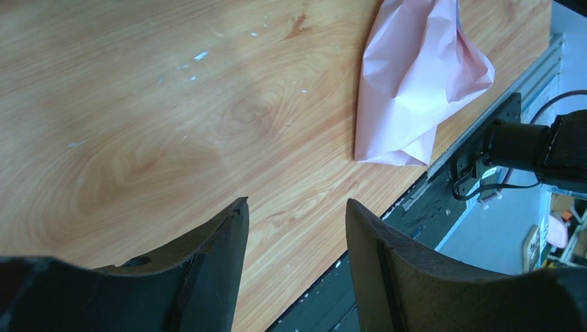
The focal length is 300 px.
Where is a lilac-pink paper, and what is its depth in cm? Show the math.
Location: (426, 72)
Edge pixels: (360, 77), (489, 87)
Apparent span = sqrt((489 - 360)**2 + (87 - 77)**2) = 129 px
True span ~ 10.4 cm
Distance from the camera = focal length * true span / apparent span = 300 * 10.4 / 129 = 24.2 cm
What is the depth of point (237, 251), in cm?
11.8
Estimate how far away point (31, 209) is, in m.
0.140
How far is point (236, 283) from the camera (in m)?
0.117
